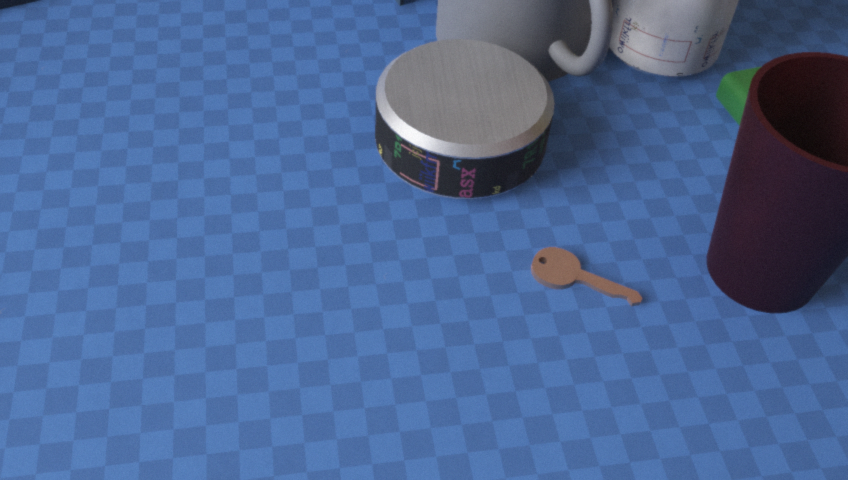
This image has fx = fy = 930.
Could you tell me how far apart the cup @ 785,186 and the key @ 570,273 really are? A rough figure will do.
10 cm
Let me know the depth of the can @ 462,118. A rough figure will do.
42 cm
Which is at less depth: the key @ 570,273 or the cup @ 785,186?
The cup
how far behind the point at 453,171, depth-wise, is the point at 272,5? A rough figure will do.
11 cm
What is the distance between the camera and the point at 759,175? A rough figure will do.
35 cm
